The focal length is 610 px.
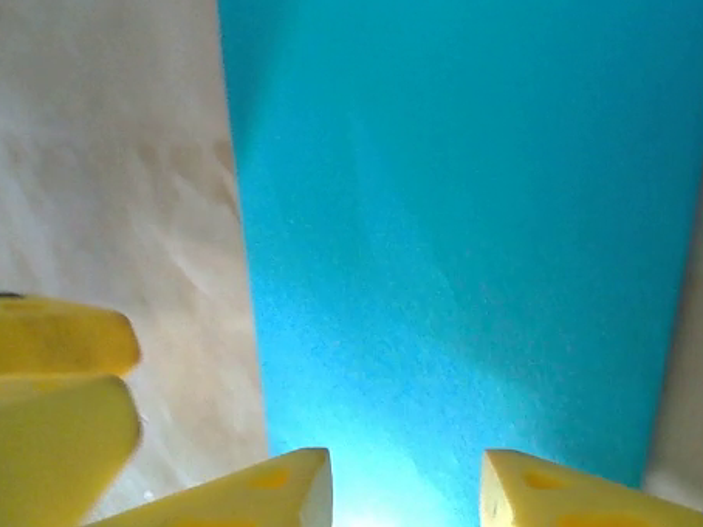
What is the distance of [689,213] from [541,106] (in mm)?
26

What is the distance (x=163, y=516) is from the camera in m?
0.072

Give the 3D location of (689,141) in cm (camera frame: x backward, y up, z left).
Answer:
(-7.5, 1.6, -4.4)

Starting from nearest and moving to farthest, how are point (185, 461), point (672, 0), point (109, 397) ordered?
point (672, 0) < point (109, 397) < point (185, 461)

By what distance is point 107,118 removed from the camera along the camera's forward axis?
180mm

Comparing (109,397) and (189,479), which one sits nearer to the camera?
(109,397)

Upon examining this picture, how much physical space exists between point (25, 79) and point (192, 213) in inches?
3.76

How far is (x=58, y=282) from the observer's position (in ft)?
0.804

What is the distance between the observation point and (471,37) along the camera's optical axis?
93mm

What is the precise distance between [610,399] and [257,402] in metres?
0.102

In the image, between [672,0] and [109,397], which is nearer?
[672,0]

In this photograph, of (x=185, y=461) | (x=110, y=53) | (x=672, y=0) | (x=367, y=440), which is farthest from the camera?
(x=185, y=461)

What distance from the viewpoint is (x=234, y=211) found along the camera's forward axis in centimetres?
15.0

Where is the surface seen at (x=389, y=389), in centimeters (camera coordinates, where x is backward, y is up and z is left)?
(-13.1, -2.7, -0.8)

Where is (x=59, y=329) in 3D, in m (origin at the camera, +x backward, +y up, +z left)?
(-0.163, -0.017, 0.075)

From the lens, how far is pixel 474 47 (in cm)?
9.3

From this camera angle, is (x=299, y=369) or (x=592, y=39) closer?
(x=592, y=39)

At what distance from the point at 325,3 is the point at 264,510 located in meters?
0.086

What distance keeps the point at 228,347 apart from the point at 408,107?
94 mm

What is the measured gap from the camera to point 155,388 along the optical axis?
21.2cm

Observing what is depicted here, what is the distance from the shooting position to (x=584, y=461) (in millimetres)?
102

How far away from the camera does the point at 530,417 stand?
4.20 inches

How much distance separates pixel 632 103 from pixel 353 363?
0.081 metres
